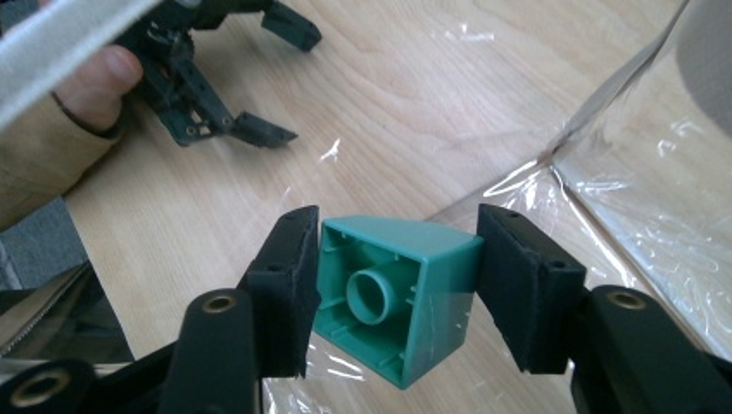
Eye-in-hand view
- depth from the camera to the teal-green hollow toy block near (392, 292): 85 millimetres
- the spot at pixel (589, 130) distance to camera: 250 millimetres
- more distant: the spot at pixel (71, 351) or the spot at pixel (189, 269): The spot at pixel (71, 351)
